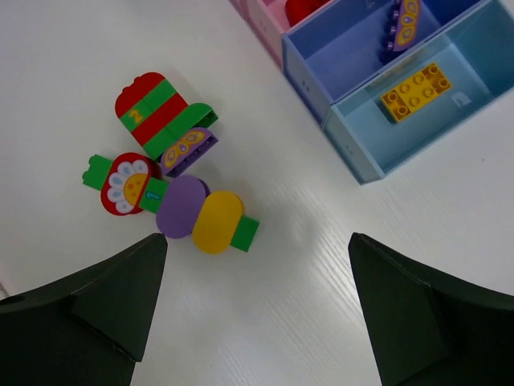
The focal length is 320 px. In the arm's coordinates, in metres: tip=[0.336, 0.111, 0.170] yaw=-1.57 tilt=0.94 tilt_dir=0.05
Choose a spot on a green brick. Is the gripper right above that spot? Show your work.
Green brick: at (246, 227)
Spot straight below the gripper: (270, 232)
Gap right in the image: about -0.021 m
Gap up in the image: about 0.006 m
Image right, in the arm's axes = (cos(yaw), sin(yaw)) = (cos(-1.57), sin(-1.57)) = (0.001, -1.000)
Image up, in the arm's axes = (-sin(yaw), cos(yaw)) = (1.000, 0.001)
Move = gap right * image right + gap up * image up = -0.021 * (0.001, -1.000) + 0.006 * (1.000, 0.001) = (0.006, 0.021) m
New position = tip + move = (0.336, 0.111) + (0.006, 0.021) = (0.342, 0.132) m
Length of the move = sqrt(0.006^2 + 0.021^2) = 0.022 m
Lined up (within 0.02 m)? 0.022 >= 0.02, so no
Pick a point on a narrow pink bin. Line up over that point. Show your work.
Narrow pink bin: at (267, 18)
Spot straight below the gripper: (270, 232)
Gap right in the image: about 0.001 m
Gap up in the image: about 0.188 m
Image right, in the arm's axes = (cos(yaw), sin(yaw)) = (cos(-1.57), sin(-1.57)) = (0.001, -1.000)
Image up, in the arm's axes = (-sin(yaw), cos(yaw)) = (1.000, 0.001)
Move = gap right * image right + gap up * image up = 0.001 * (0.001, -1.000) + 0.188 * (1.000, 0.001) = (0.188, -0.001) m
New position = tip + move = (0.336, 0.111) + (0.188, -0.001) = (0.524, 0.110) m
Length of the move = sqrt(0.188^2 + (-0.001)^2) = 0.188 m
Already lined up (within 0.02 m)? 0.188 >= 0.02, so no
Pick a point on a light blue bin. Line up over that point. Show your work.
Light blue bin: at (474, 51)
Spot straight below the gripper: (270, 232)
Gap right in the image: about 0.204 m
Gap up in the image: about 0.177 m
Image right, in the arm's axes = (cos(yaw), sin(yaw)) = (cos(-1.57), sin(-1.57)) = (0.001, -1.000)
Image up, in the arm's axes = (-sin(yaw), cos(yaw)) = (1.000, 0.001)
Move = gap right * image right + gap up * image up = 0.204 * (0.001, -1.000) + 0.177 * (1.000, 0.001) = (0.177, -0.204) m
New position = tip + move = (0.336, 0.111) + (0.177, -0.204) = (0.513, -0.093) m
Length of the move = sqrt(0.177^2 + (-0.204)^2) = 0.270 m
Already lined up (within 0.02 m)? 0.270 >= 0.02, so no
